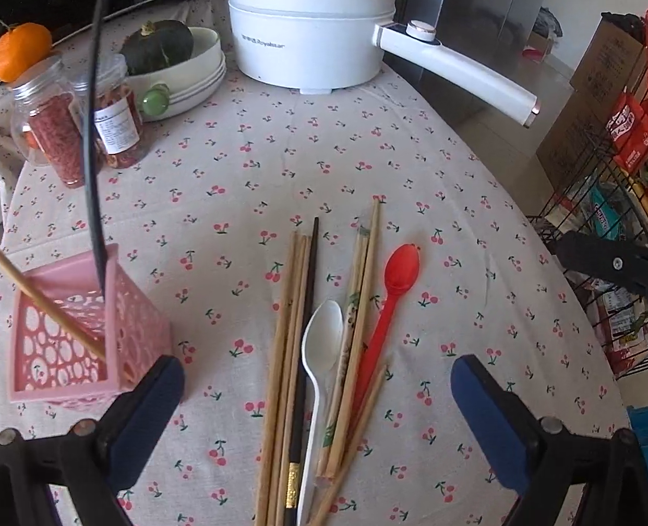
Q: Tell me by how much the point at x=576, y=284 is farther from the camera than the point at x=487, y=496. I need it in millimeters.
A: 176 mm.
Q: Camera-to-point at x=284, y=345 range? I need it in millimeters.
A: 222 mm.
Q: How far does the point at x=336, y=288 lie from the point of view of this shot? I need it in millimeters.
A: 250 mm.
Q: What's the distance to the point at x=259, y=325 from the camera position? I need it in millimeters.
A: 229 mm.
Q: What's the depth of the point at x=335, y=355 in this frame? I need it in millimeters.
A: 220 mm.
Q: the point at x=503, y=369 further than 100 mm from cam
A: Yes.
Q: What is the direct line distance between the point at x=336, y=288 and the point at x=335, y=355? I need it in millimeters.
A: 55 mm.
